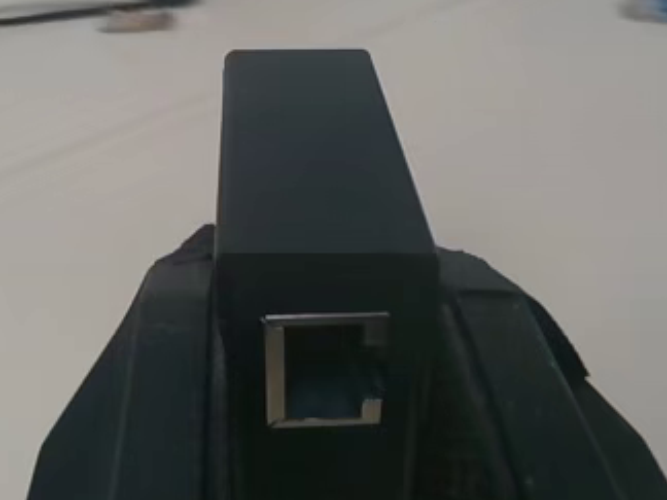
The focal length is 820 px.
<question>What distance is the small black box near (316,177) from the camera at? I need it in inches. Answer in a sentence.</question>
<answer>The distance between the lens and the small black box near (316,177) is 3.1 in.</answer>
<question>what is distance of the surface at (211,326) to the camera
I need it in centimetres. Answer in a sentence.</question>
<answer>The estimated depth of the surface at (211,326) from the camera is 7.0 cm.</answer>
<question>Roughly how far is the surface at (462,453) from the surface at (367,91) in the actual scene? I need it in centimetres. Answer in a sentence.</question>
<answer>Taking depth into account, the surface at (462,453) and the surface at (367,91) are 4.5 cm apart.</answer>
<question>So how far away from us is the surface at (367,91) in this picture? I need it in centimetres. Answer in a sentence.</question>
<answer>Looking through the camera, the surface at (367,91) is about 9.7 cm away.</answer>
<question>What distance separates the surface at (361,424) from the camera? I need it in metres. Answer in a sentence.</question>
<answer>The z-distance from the camera to the surface at (361,424) is 0.077 m.</answer>
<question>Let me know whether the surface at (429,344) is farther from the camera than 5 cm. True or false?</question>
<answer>True.</answer>
